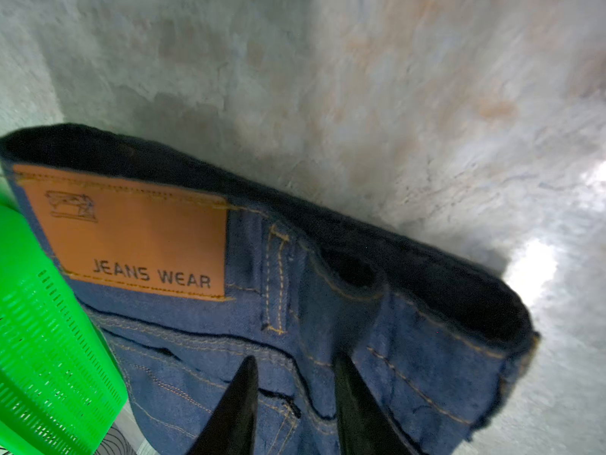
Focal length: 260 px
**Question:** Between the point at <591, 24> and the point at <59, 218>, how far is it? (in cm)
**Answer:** 15.8 cm

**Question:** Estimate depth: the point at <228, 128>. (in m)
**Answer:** 0.096 m

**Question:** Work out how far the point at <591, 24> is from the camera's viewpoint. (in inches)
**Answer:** 2.0 in

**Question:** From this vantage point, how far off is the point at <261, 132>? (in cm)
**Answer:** 9.1 cm

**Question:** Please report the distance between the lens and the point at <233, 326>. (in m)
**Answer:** 0.127 m

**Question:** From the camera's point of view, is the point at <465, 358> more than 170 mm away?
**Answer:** No

